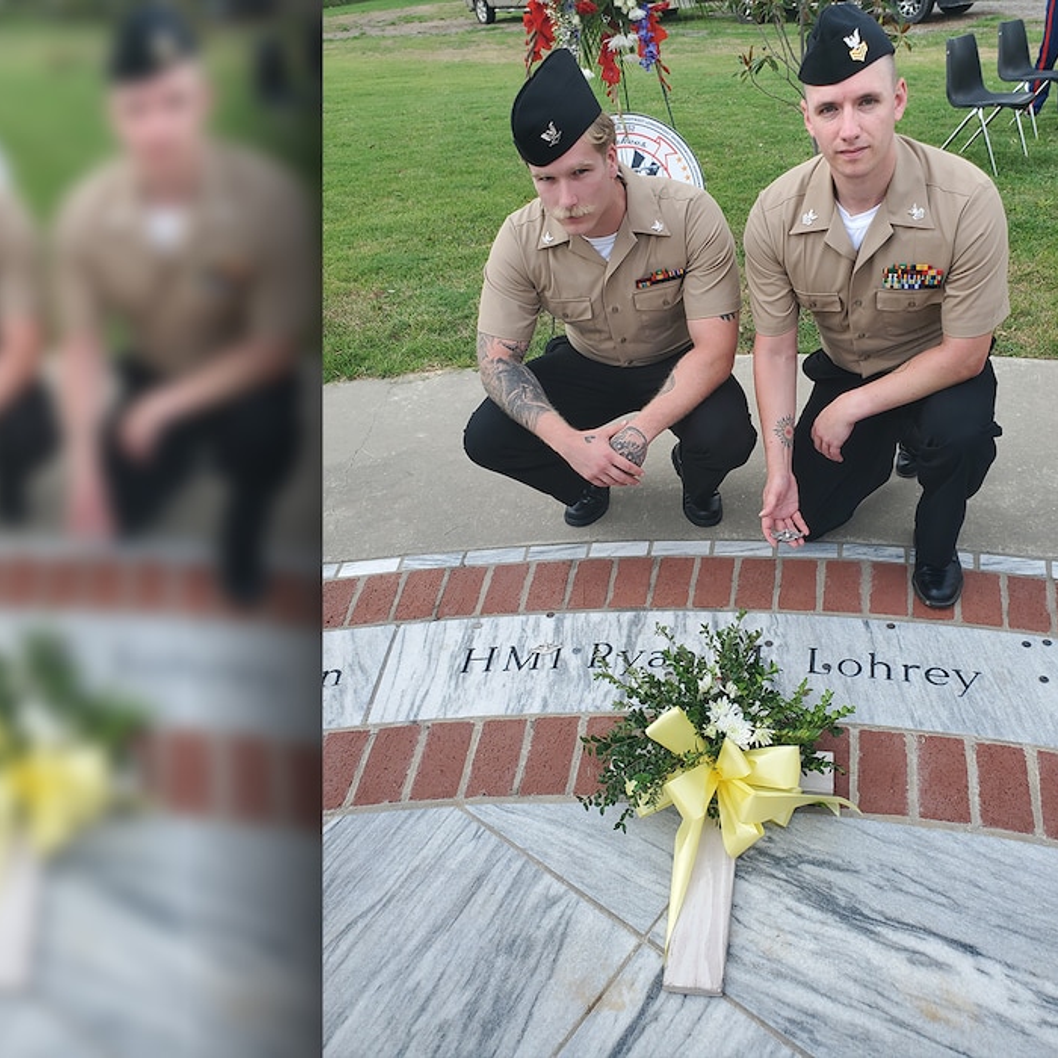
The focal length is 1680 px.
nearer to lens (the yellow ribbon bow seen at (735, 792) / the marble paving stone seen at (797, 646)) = the yellow ribbon bow
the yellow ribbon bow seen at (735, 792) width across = 0.25m
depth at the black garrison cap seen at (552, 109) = 2.88m
